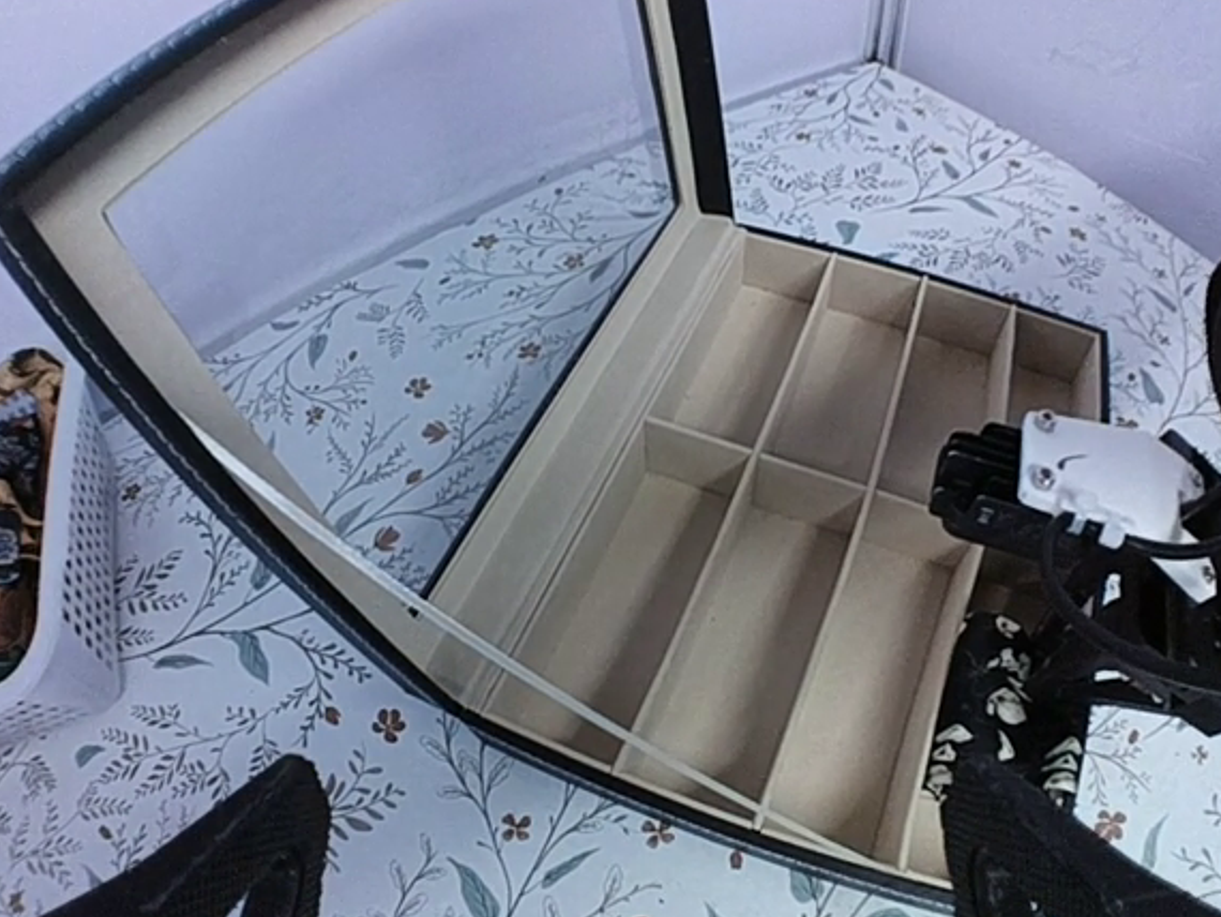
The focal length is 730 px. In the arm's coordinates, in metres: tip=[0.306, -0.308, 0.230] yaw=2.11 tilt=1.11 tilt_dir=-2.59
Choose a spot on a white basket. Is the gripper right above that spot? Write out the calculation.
White basket: at (67, 678)
Spot straight below the gripper: (649, 884)
Error right in the picture ~ -0.274 m
Error up in the picture ~ 0.053 m
Picture right, in the arm's axes = (cos(yaw), sin(yaw)) = (cos(2.11), sin(2.11)) = (-0.513, 0.858)
Picture up, in the arm's axes = (-sin(yaw), cos(yaw)) = (-0.858, -0.513)
Move = error right * picture right + error up * picture up = -0.274 * (-0.513, 0.858) + 0.053 * (-0.858, -0.513) = (0.095, -0.262) m
Target = tip + move = (0.306, -0.308) + (0.095, -0.262) = (0.401, -0.570) m
Distance to move = sqrt(0.095**2 + (-0.262)**2) = 0.279 m
Lined up (within 0.02 m)? 0.279 >= 0.02, so no
